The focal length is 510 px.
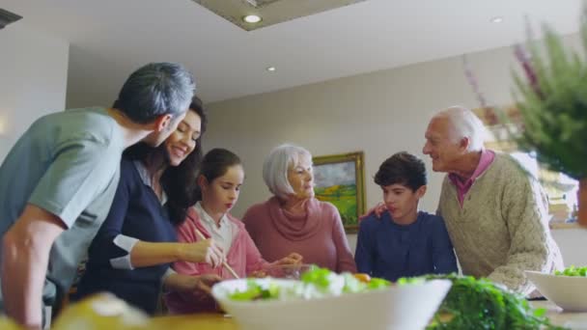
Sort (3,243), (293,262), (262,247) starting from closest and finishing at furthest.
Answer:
(3,243), (293,262), (262,247)

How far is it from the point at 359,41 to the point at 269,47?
0.68 meters

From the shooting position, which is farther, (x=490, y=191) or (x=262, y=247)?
(x=262, y=247)

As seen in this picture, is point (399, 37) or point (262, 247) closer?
point (262, 247)

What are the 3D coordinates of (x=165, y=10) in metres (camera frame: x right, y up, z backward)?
(-0.81, 0.98, -3.23)

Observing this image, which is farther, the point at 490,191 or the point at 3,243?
the point at 490,191

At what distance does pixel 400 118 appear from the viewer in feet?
14.1

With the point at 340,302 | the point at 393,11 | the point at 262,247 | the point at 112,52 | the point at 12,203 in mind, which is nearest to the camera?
the point at 340,302

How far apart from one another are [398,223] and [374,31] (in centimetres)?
204

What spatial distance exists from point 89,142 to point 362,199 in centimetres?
355

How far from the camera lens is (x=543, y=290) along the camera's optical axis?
115cm

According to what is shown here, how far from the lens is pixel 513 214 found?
1.67m

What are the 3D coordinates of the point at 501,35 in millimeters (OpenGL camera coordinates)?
(1507, 940, -3705)

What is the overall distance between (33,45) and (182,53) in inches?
40.8

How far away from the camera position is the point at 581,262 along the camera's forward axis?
350cm

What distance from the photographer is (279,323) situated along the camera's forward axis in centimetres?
51

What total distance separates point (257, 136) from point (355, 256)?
326cm

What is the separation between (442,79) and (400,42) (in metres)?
0.56

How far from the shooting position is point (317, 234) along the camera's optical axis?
2.06m

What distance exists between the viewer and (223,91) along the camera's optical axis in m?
5.00

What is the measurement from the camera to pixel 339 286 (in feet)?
1.76

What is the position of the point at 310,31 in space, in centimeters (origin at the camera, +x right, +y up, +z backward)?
(12, 94, -358)

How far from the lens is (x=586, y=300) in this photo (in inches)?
42.9
